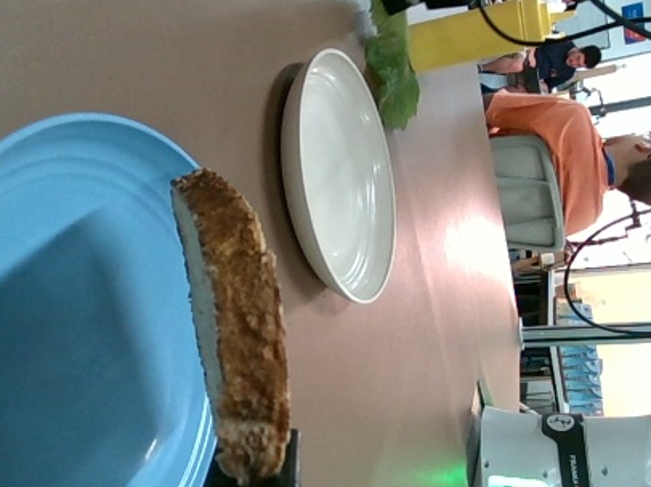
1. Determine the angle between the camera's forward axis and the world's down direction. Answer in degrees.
67
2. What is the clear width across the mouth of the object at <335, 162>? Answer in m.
0.192
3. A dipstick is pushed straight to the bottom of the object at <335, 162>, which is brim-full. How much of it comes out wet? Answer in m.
0.019
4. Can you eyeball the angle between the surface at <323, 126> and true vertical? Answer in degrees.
87
